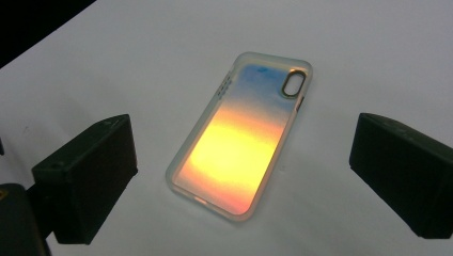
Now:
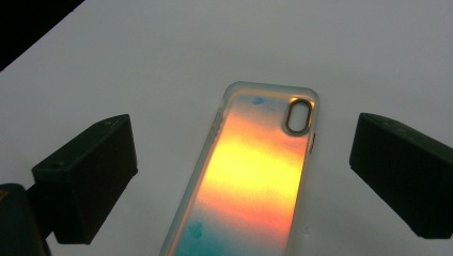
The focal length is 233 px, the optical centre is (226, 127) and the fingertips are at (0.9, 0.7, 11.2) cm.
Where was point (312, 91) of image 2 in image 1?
[308, 63]
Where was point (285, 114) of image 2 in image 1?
[283, 82]
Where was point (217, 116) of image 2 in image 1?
[226, 78]
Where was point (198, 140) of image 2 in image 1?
[208, 96]
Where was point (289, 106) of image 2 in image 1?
[287, 75]
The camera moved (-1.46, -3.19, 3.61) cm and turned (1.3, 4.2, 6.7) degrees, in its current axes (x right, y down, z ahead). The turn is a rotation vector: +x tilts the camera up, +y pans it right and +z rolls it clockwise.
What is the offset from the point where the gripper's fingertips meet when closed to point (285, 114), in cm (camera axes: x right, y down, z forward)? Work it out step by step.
Match in image 1: (283, 82)
Lens distortion: small
Corrected for the turn = (283, 82) rotated by (-1.3, -4.2, -6.7) degrees = (260, 83)
Disparity in y = 83 - 114 = -31 px
Pixels from centre = 83 - 127 = -44 px
Depth = (focal length × move down - pixels from centre × move ahead) / disparity = (233 × (-3.19) - (-44) × 3.61) / (-31) = (-743.27 - (-158.84)) / (-31) = -584.43 / (-31) = 18.9 cm
Right of the camera = (x - centre x) × depth / focal length = (285 - 226) × 18.9 / 233 = 4.8 cm
Down from the camera = (y - centre y) × depth / focal length = (114 - 127) × 18.9 / 233 = -1.1 cm
Offset = (right, down, depth) - fingertips = (4.8, -1.1, 18.9) - (0.9, 0.7, 11.2) = (3.9, -1.8, 7.7) cm
Would closing now pinch that exact spot? no
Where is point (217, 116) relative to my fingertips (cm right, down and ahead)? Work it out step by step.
Match in image 1: (226, 78)
Lens distortion: small
Corrected for the turn = (226, 78) rotated by (-1.3, -4.2, -6.7) degrees = (204, 85)
Disparity in y = 85 - 116 = -31 px
Pixels from centre = 85 - 127 = -42 px
Depth = (focal length × move down - pixels from centre × move ahead) / disparity = (233 × (-3.19) - (-42) × 3.61) / (-31) = (-743.27 - (-151.62)) / (-31) = -591.65 / (-31) = 19.1 cm
Right of the camera = (x - centre x) × depth / focal length = (217 - 226) × 19.1 / 233 = -0.7 cm
Down from the camera = (y - centre y) × depth / focal length = (116 - 127) × 19.1 / 233 = -0.9 cm
Offset = (right, down, depth) - fingertips = (-0.7, -0.9, 19.1) - (0.9, 0.7, 11.2) = (-1.6, -1.6, 7.9) cm
Would closing now pinch that exact spot? no
